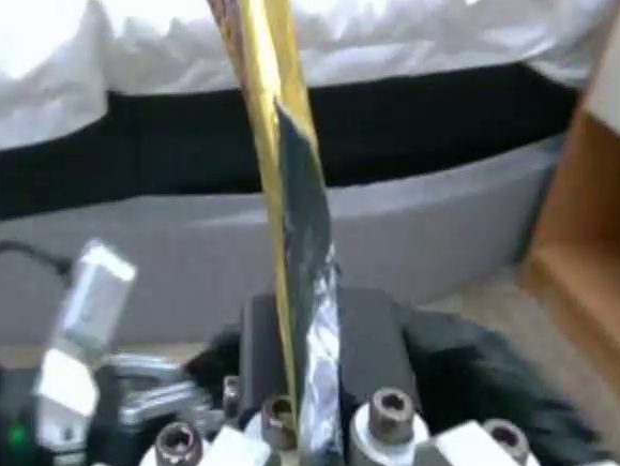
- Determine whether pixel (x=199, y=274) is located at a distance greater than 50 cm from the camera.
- Yes.
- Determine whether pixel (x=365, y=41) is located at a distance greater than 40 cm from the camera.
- Yes.
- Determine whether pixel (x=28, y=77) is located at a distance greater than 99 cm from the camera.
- No.
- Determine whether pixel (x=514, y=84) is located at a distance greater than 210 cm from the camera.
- No.
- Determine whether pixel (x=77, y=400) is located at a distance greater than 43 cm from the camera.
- No.
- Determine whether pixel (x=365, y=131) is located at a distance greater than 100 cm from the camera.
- No.
